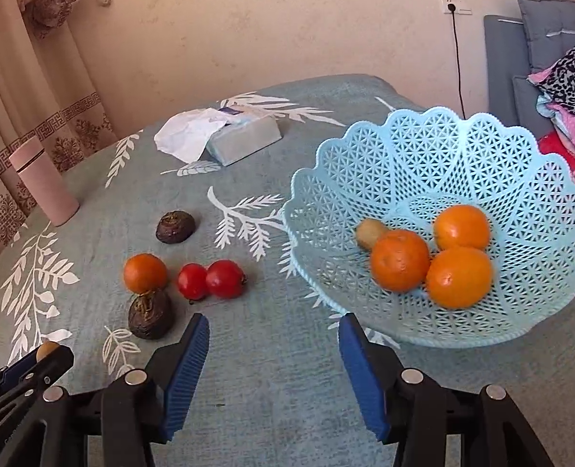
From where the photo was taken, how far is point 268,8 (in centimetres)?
84.6

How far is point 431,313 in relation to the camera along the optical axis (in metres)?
0.161

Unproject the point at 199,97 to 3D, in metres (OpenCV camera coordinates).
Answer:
(-0.329, -0.528, 1.018)

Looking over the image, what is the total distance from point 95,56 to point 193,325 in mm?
1247

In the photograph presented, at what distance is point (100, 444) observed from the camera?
133 millimetres

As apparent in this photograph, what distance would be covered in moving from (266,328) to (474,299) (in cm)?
13.3

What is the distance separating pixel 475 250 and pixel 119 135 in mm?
1276

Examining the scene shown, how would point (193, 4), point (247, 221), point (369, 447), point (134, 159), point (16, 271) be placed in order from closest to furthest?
point (369, 447) < point (247, 221) < point (16, 271) < point (134, 159) < point (193, 4)

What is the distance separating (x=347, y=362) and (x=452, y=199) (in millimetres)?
188

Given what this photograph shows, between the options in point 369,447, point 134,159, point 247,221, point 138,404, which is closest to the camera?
point 138,404

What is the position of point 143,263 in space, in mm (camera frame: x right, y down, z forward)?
(-118, 24, 222)

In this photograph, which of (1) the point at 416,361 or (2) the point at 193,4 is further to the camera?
(2) the point at 193,4

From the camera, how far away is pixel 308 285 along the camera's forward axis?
0.210 m

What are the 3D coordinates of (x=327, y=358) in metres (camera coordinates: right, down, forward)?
(0.025, 0.074, 0.165)

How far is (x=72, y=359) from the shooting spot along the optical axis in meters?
0.164

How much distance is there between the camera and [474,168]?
21.7 cm

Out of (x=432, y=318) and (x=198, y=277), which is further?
(x=198, y=277)

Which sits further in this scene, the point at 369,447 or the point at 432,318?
the point at 432,318

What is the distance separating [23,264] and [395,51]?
1347 millimetres

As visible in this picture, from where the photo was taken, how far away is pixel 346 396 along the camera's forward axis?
0.473ft

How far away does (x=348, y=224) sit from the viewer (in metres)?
0.228

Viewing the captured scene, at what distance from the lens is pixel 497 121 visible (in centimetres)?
19.1

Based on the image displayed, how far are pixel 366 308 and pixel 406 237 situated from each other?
52 mm
